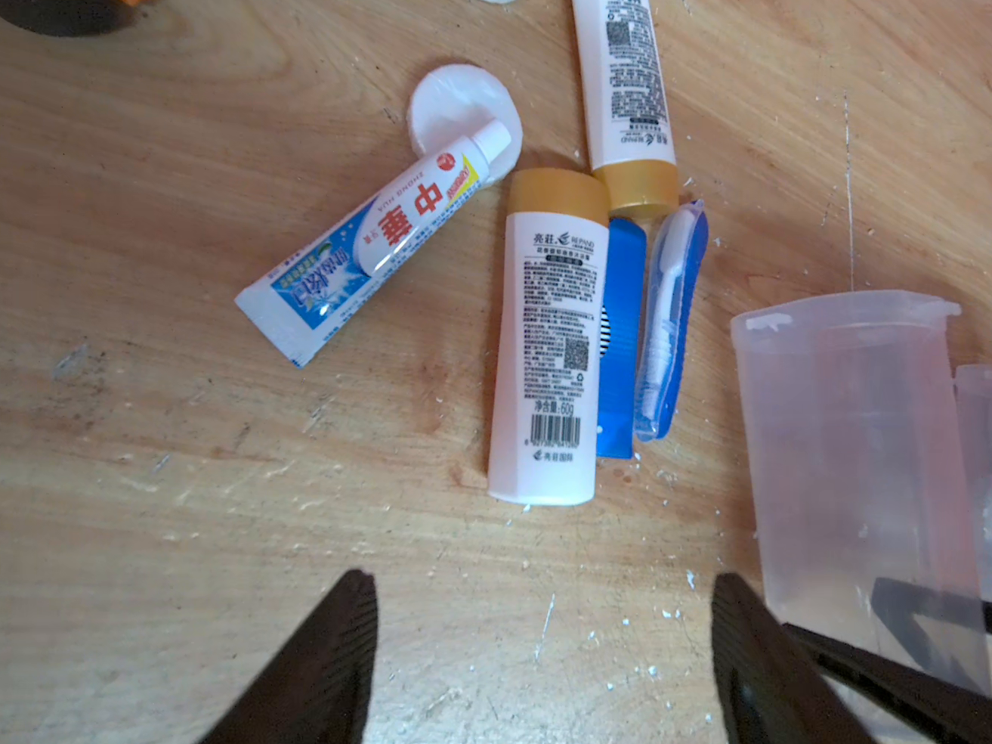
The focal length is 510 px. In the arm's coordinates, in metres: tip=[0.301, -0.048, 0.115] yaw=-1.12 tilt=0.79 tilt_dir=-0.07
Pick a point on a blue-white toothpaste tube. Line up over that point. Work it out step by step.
Blue-white toothpaste tube: pixel (315, 289)
Where the gripper would land: (430, 512)
Gap right in the picture: about -0.043 m
Gap up in the picture: about 0.070 m
Picture right, in the arm's axes = (cos(yaw), sin(yaw)) = (cos(-1.12), sin(-1.12)) = (0.436, -0.900)
Picture up, in the arm's axes = (-sin(yaw), cos(yaw)) = (0.900, 0.436)
Move = gap right * picture right + gap up * picture up = -0.043 * (0.436, -0.900) + 0.070 * (0.900, 0.436) = (0.044, 0.069) m
Target = tip + move = (0.301, -0.048) + (0.044, 0.069) = (0.345, 0.021) m
Length of the move = sqrt(0.044^2 + 0.069^2) = 0.082 m
Lined up already (within 0.02 m)? 0.082 >= 0.02, so no
